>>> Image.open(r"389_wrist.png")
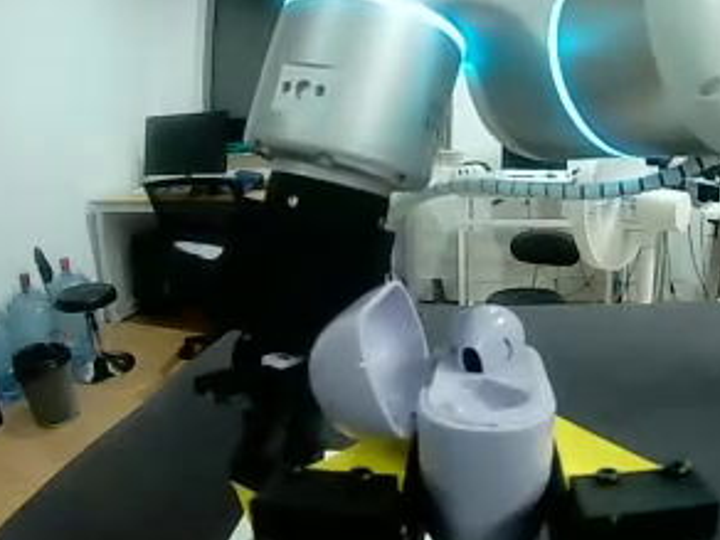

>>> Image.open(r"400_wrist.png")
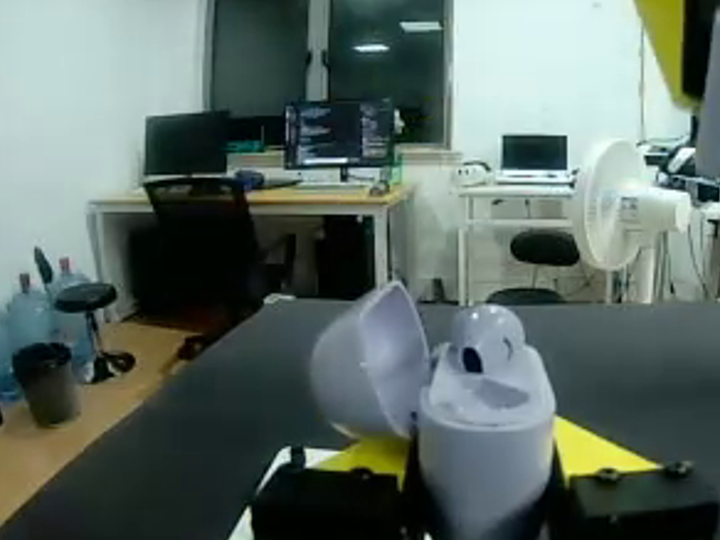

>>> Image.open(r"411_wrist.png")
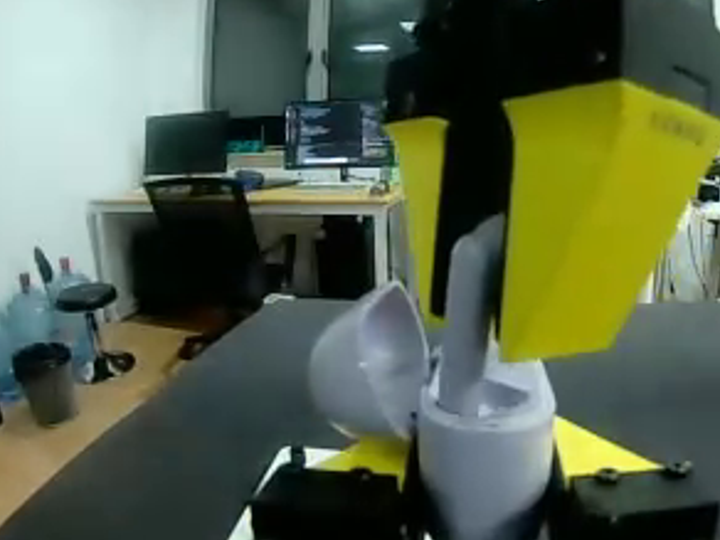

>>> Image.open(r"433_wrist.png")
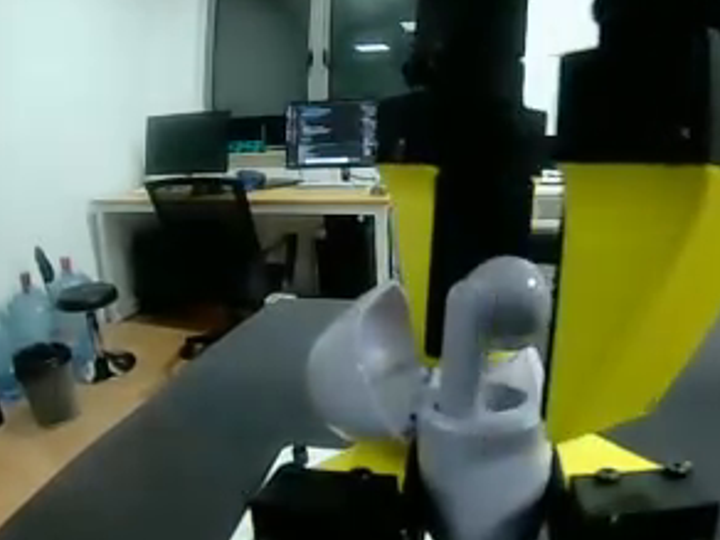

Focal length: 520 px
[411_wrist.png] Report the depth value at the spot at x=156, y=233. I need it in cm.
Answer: 293.5 cm
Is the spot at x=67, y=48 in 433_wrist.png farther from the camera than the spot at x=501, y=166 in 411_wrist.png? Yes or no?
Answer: yes
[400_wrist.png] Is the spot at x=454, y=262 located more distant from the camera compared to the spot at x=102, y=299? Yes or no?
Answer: yes
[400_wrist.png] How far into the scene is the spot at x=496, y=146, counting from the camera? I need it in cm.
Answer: 274.2 cm
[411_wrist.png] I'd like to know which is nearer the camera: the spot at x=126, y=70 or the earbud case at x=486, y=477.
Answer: the earbud case at x=486, y=477
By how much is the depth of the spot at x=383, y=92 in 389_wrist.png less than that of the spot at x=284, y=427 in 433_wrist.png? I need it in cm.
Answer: 21.1 cm
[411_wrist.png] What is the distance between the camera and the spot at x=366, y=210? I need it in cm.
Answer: 214.6 cm
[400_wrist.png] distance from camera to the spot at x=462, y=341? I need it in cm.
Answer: 10.2 cm
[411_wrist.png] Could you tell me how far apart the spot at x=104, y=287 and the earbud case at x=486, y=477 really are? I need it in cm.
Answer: 246.2 cm
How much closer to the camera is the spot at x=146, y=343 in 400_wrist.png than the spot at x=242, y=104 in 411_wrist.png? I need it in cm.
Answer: 67.3 cm
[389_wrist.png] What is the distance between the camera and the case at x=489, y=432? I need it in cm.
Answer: 8.2 cm
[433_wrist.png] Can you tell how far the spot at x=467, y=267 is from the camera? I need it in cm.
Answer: 8.4 cm
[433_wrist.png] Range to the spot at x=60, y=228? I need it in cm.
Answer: 238.8 cm
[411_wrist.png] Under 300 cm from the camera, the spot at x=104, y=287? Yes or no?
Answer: yes
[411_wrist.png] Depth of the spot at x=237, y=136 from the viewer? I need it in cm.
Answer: 329.9 cm
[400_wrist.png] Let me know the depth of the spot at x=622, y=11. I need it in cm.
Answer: 232.4 cm
